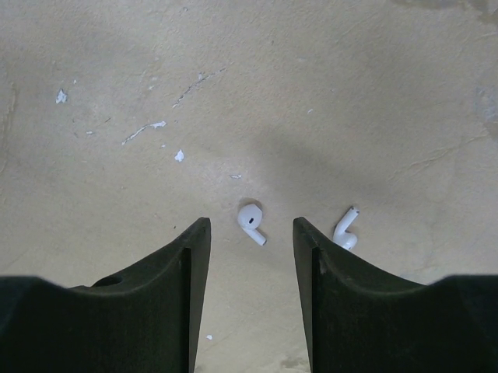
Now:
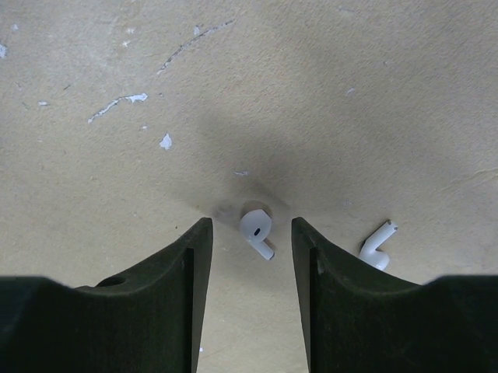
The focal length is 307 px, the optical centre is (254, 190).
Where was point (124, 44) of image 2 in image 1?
[150, 88]
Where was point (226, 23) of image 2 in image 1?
[220, 70]
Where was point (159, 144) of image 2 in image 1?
[174, 157]
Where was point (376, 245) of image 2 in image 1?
[344, 227]
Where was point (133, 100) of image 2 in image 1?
[155, 126]
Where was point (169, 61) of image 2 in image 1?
[181, 97]
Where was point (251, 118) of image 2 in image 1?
[241, 134]
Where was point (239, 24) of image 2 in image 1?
[229, 70]
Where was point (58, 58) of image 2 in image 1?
[103, 100]
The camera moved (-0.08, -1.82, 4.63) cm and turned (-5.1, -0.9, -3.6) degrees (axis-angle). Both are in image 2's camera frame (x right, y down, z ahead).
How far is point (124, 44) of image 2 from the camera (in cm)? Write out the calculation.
Match in image 1: (150, 88)
Lens distortion: small
Without the rotation = (150, 88) rotated by (5.1, 0.9, 3.6) degrees = (159, 51)
Shift in x = 159 - 124 = 35 px
Pixels from centre = 159 - 254 = -95 px
Depth = (focal length · move right - pixels from centre · move ahead) / shift = (307 · (-0.08) - (-95) · 4.63) / 35 = (-24.56 - (-439.85)) / 35 = 415.29 / 35 = 11.9 cm
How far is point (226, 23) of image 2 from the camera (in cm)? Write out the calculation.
Match in image 1: (220, 70)
Lens distortion: small
Without the rotation = (220, 70) rotated by (5.1, 0.9, 3.6) degrees = (232, 36)
Shift in y = 36 - 23 = 13 px
Pixels from centre = 36 - 190 = -154 px
Depth = (focal length · move down - pixels from centre · move ahead) / shift = (307 · (-1.82) - (-154) · 4.63) / 13 = (-558.74 - (-713.02)) / 13 = 154.28 / 13 = 11.9 cm
